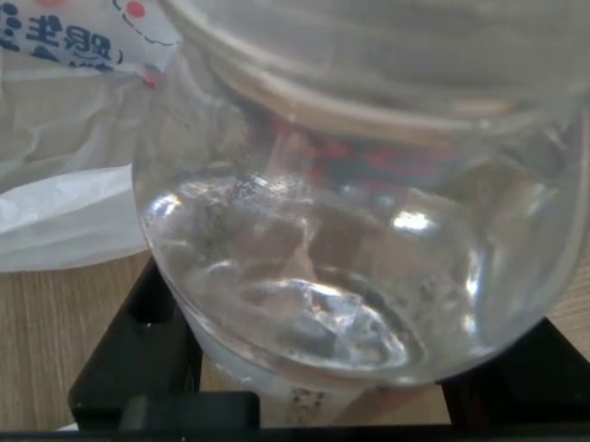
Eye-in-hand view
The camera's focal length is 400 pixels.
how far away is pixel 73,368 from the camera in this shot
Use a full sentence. Seen from the camera, pixel 73,368 lies at a depth of 20.4 centimeters.
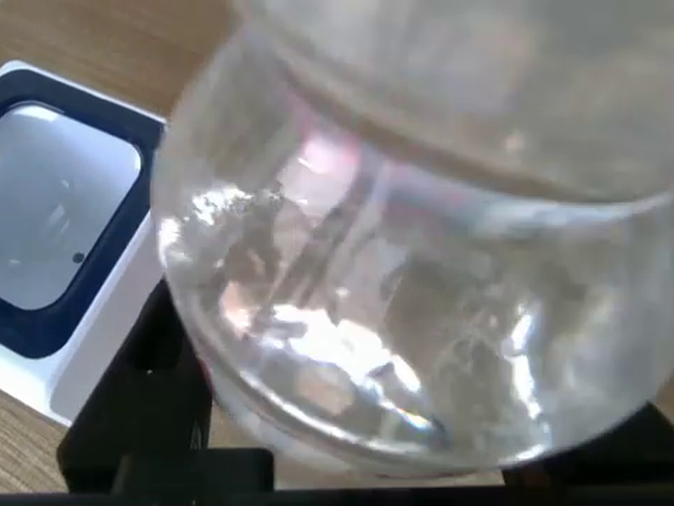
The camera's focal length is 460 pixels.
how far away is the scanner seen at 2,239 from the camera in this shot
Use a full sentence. Seen from the camera, the scanner seen at 2,239 lies at a depth of 14.4 centimeters.
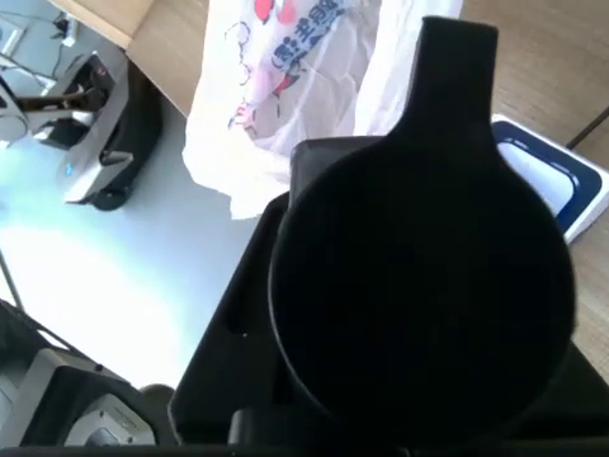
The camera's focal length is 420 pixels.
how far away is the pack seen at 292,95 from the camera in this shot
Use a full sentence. Seen from the camera, the pack seen at 292,95 lies at a depth of 47.6 centimeters.
